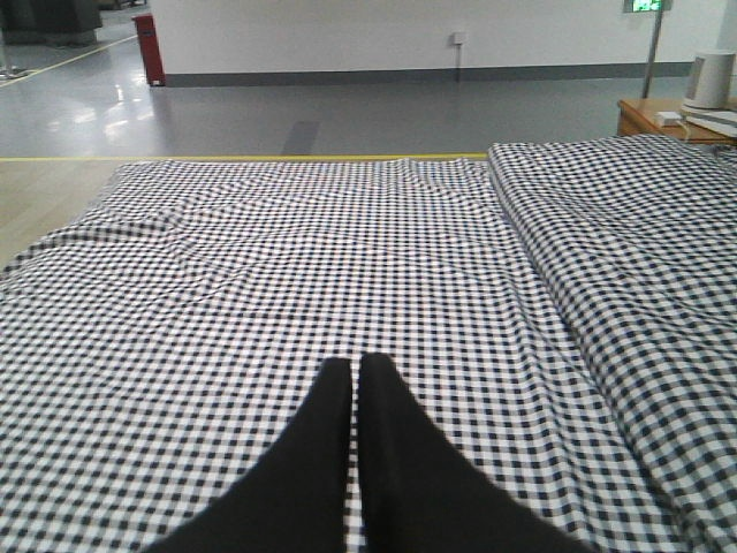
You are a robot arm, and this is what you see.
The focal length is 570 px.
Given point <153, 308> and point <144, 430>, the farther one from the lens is point <153, 308>.
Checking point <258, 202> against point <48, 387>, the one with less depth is point <48, 387>.
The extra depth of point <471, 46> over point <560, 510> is 387.4 centimetres.
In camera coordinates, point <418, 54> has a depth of 452.0 centimetres.
